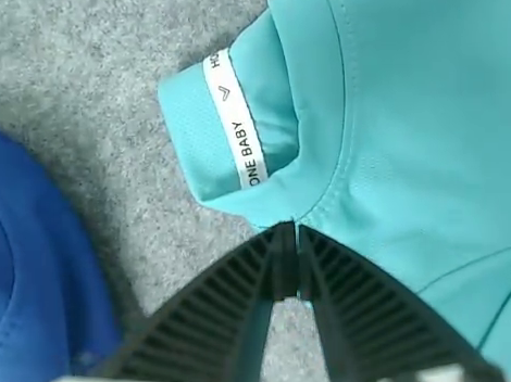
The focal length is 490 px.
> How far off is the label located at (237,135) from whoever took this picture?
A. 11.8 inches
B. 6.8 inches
B
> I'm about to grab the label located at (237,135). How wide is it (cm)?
1.0 centimeters
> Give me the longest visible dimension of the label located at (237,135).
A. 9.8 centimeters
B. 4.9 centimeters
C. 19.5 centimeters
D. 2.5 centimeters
B
